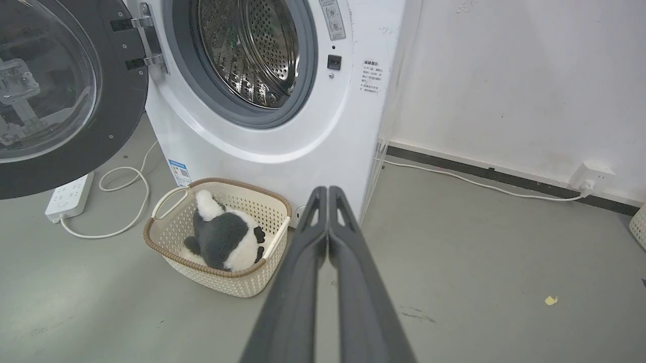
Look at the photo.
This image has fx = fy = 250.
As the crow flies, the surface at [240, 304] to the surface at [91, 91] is 0.539 m.
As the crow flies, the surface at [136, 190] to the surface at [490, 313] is 1.104 m.
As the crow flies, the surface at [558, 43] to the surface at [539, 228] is 0.551 m.
